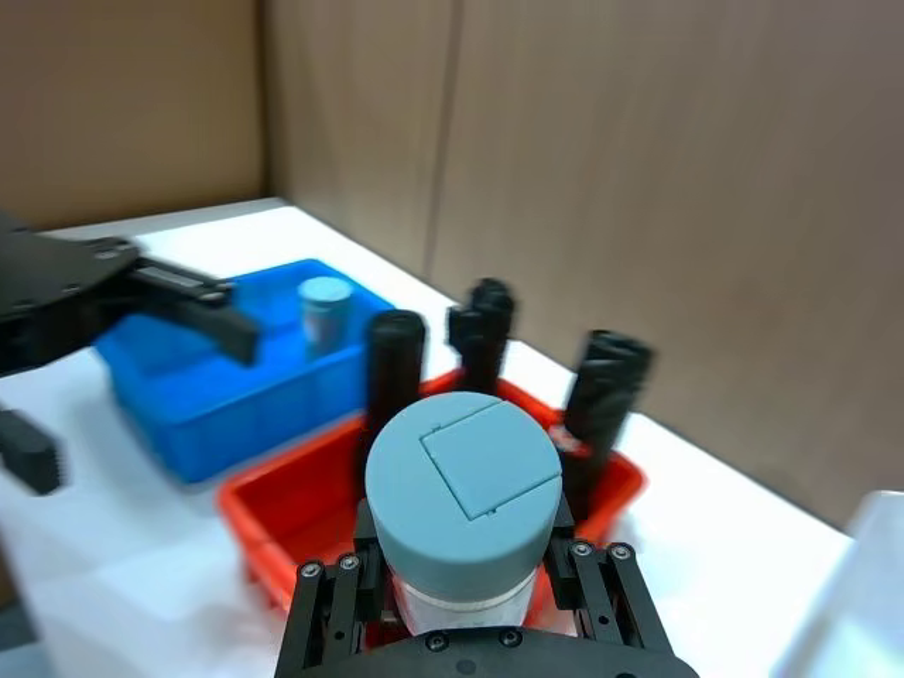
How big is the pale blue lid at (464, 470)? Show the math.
True size ≈ 4.8 cm
Opposite edges: (464, 393), (464, 599)
Apparent size = 599 − 393 = 206 px
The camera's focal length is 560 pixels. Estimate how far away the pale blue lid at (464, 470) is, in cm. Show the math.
Distance from the camera = focal length × true size ÷ apparent size = 560 × 4.8 ÷ 206 = 13.0 cm
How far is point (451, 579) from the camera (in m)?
0.119
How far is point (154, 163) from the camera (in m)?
0.803
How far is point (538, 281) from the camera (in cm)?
61.6
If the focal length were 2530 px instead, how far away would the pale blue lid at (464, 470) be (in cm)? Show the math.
Distance from the camera = focal length × true size ÷ apparent size = 2530 × 4.8 ÷ 206 = 59.0 cm
